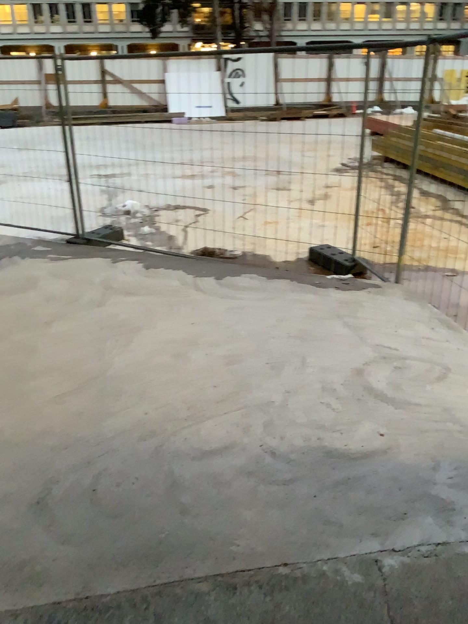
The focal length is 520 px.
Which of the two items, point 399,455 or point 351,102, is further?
point 351,102

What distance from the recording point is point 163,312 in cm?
366

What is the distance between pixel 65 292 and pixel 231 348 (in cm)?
173

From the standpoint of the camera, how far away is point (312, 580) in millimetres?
1533

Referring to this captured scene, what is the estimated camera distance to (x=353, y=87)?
12.3 ft

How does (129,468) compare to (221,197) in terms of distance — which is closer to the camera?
(129,468)

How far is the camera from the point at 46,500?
1.89 meters

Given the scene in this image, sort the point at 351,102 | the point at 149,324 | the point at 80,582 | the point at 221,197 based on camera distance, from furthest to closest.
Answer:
the point at 221,197, the point at 351,102, the point at 149,324, the point at 80,582

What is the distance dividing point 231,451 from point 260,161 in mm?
2817

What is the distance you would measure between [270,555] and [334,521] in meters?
0.26

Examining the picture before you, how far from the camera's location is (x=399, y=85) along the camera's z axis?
3.51 meters

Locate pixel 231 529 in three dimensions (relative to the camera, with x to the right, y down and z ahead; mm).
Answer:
(-5, 749, 1731)

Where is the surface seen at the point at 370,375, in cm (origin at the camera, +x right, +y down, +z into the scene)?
(72, 37, 269)

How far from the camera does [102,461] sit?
2.10 metres

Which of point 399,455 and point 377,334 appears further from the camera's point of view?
point 377,334

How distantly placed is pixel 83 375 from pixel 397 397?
1647 mm

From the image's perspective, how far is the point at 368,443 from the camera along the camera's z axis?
2.15 m

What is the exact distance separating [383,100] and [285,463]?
9.00ft

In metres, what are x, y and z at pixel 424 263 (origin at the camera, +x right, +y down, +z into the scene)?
(1.36, -0.30, 3.68)

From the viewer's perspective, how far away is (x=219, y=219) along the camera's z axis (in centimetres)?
470

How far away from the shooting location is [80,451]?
7.13 feet

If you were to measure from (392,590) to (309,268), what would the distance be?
312 centimetres

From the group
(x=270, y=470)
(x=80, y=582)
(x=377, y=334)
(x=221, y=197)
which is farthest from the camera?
(x=221, y=197)
